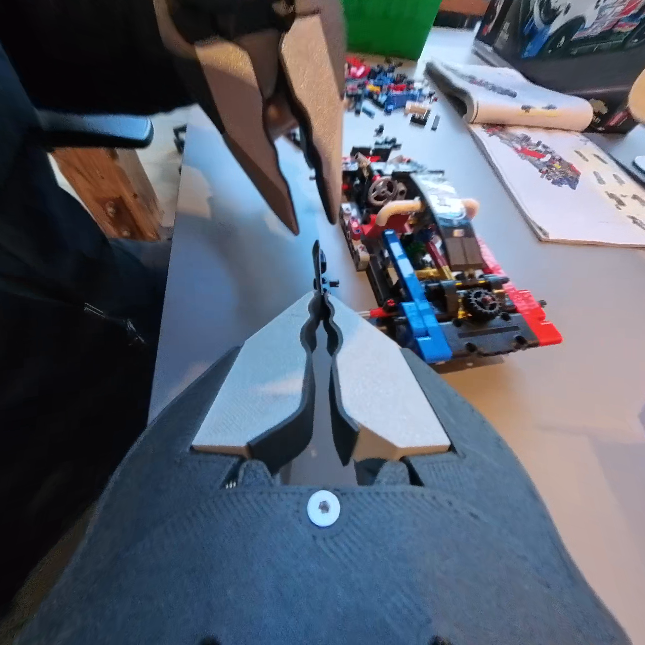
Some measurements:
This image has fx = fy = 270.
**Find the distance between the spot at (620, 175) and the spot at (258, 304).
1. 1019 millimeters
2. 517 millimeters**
2

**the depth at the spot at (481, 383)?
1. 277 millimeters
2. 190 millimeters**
2

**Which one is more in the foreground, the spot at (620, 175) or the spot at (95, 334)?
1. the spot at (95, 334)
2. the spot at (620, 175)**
1

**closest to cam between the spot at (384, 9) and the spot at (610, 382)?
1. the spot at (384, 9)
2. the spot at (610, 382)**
2

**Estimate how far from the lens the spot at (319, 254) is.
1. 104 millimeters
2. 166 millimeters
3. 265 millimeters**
2

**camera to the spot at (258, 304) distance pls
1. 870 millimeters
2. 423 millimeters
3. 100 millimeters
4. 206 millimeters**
4

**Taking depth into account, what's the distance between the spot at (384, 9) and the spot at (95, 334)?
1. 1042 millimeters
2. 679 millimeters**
2

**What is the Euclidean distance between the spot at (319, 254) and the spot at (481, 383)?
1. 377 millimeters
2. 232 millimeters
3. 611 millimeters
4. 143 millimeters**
4

